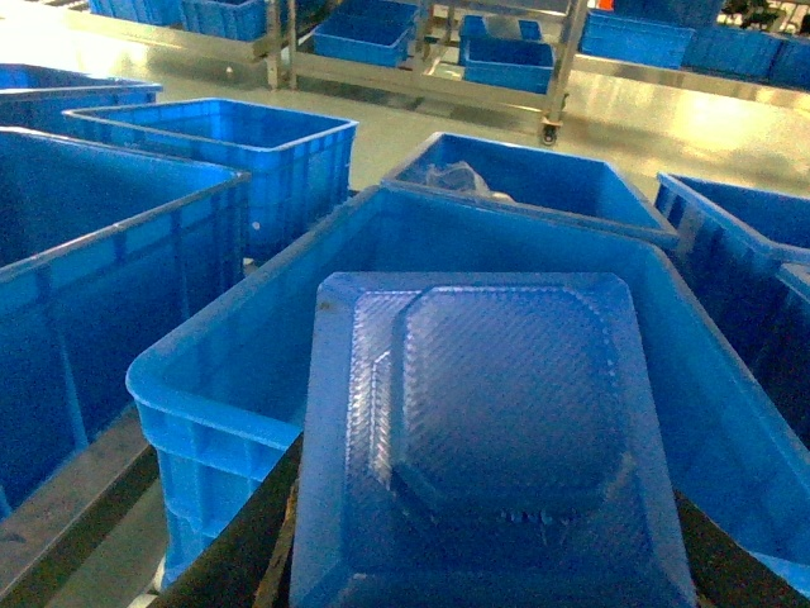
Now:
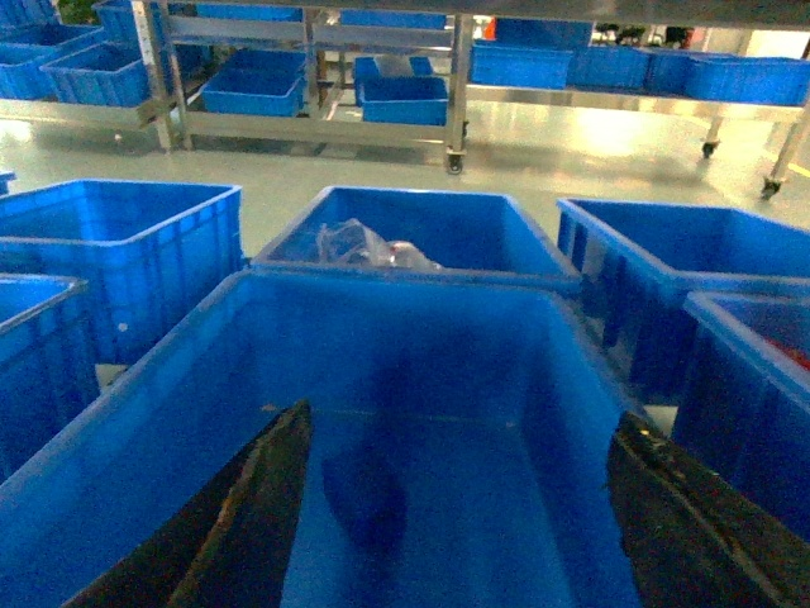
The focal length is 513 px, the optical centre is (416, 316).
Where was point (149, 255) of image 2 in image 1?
[286, 166]
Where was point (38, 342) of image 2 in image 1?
[215, 214]
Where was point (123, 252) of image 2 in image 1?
[268, 159]
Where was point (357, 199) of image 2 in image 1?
[463, 147]
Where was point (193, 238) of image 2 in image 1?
[316, 160]
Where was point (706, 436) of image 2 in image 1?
[775, 395]
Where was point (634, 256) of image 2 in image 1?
[733, 227]
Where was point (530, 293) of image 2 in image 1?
[631, 240]
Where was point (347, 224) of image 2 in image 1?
[455, 167]
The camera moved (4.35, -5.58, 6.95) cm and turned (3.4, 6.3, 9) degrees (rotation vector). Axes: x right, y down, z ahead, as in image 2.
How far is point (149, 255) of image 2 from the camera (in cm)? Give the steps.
In image 1: (286, 166)
Lens distortion: small
Without the rotation = (286, 166) rotated by (-3.4, -6.3, -9) degrees = (206, 221)
Shift in x = 206 - 149 = 57 px
Pixels from centre = 206 - 416 = -210 px
Depth = (focal length * move right - pixels from centre * move ahead) / shift = (513 * 4.35 - (-210) * 6.95) / 57 = (2231.55 - (-1459.5)) / 57 = 3691.05 / 57 = 64.8 cm
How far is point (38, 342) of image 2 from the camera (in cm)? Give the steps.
In image 1: (215, 214)
Lens distortion: small
Without the rotation = (215, 214) rotated by (-3.4, -6.3, -9) degrees = (137, 279)
Shift in x = 137 - 38 = 99 px
Pixels from centre = 137 - 416 = -279 px
Depth = (focal length * move right - pixels from centre * move ahead) / shift = (513 * 4.35 - (-279) * 6.95) / 99 = (2231.55 - (-1939.05)) / 99 = 4170.6 / 99 = 42.1 cm
